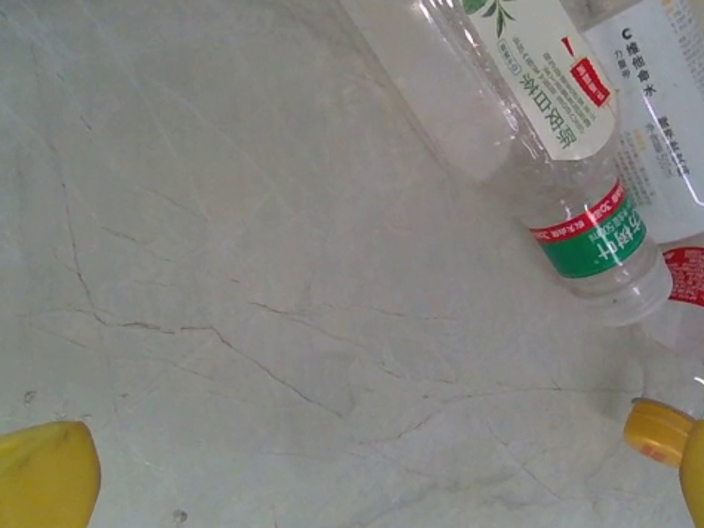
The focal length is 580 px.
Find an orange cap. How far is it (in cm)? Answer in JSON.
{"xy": [658, 430], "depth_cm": 25.0}
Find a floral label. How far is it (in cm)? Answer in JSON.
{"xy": [497, 40], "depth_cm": 19.1}
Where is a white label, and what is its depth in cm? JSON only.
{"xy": [675, 113], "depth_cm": 23.2}
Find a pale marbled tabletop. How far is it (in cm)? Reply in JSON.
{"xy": [187, 248], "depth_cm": 19.3}
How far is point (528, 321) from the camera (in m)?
0.27
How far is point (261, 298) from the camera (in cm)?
20.4
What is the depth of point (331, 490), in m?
0.21
